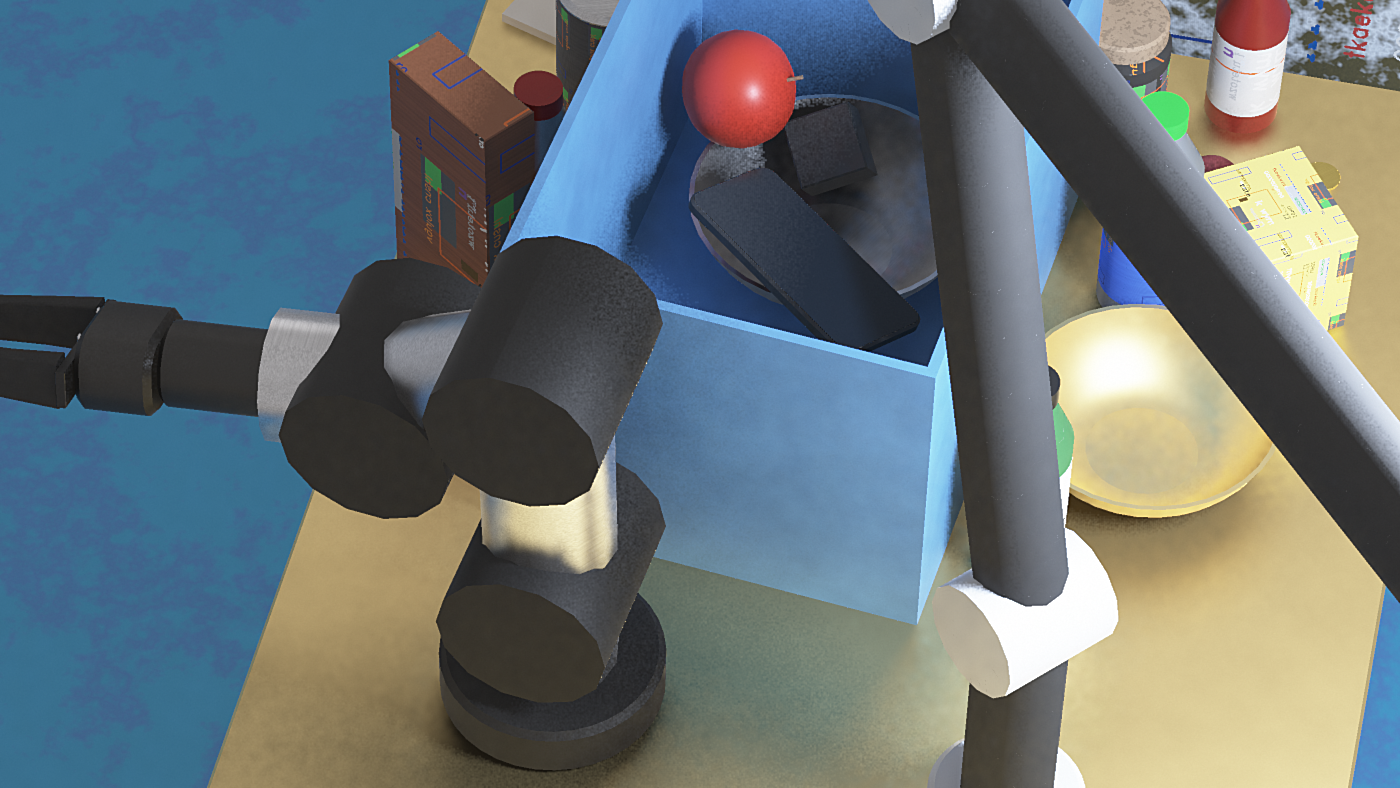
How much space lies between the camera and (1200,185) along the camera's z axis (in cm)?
242.6

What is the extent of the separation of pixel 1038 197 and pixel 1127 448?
0.163 meters

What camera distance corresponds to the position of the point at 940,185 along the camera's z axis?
2.562 m

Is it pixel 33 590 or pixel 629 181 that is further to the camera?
pixel 33 590

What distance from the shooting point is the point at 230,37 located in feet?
14.718

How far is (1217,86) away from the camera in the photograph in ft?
10.657

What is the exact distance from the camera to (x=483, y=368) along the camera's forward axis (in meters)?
2.701

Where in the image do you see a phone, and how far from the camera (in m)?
(803, 261), 3.085 m

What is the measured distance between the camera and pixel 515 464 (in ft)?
8.988

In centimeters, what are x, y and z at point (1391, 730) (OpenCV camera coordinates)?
(54.1, 26.3, 400.4)

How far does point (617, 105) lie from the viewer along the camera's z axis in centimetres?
305.9

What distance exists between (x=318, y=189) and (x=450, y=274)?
4.997ft

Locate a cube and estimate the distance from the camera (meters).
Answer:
(829,149), 3.164 meters

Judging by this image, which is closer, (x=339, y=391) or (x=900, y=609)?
(x=339, y=391)

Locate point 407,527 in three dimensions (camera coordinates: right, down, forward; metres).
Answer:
(-0.174, 0.079, 3.042)

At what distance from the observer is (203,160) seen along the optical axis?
438.8 centimetres

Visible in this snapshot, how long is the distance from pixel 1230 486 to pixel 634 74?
435 millimetres

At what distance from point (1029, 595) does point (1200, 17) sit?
1110 millimetres

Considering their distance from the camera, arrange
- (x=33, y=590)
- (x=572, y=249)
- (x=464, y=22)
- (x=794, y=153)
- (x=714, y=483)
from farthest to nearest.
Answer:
(x=464, y=22) > (x=33, y=590) > (x=794, y=153) > (x=714, y=483) > (x=572, y=249)
